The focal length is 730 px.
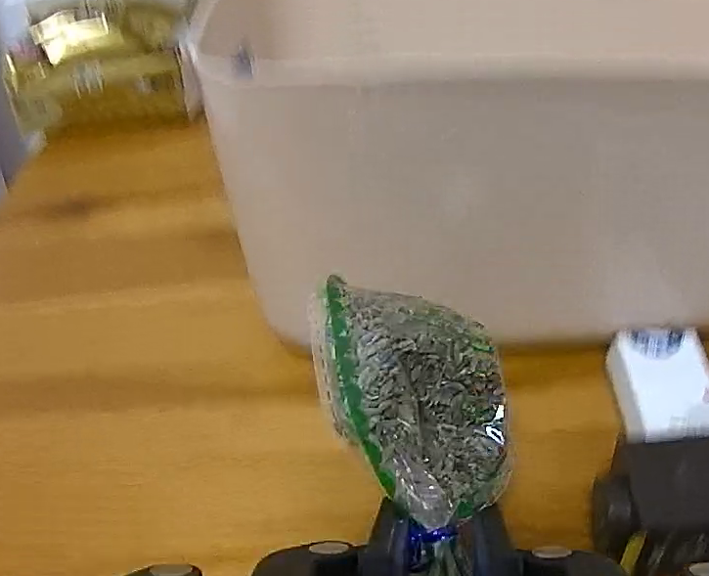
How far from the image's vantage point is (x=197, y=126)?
45.8cm

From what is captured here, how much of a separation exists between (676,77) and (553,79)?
3.6cm

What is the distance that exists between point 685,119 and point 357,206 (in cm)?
10.2

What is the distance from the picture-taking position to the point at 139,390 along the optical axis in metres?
0.274

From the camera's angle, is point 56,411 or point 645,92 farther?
point 56,411

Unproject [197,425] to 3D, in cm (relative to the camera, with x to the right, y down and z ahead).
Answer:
(-5.7, 4.9, 25.7)

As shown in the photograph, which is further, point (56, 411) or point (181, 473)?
point (56, 411)

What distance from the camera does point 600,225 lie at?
0.223m

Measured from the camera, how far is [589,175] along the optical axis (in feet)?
0.687

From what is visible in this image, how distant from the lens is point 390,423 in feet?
0.454

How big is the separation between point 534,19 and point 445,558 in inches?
12.80

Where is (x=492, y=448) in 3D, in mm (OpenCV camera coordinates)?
(27, 31, 138)

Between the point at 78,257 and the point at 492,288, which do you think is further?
the point at 78,257

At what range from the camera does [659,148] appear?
202 mm

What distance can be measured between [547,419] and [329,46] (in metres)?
0.234

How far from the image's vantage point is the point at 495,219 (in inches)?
8.77

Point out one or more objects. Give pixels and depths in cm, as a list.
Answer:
- seed bag (413, 389): 14.3 cm
- beige bin (579, 174): 21.0 cm
- wooden table (100, 340): 30.0 cm

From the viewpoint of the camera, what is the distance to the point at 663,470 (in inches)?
7.26
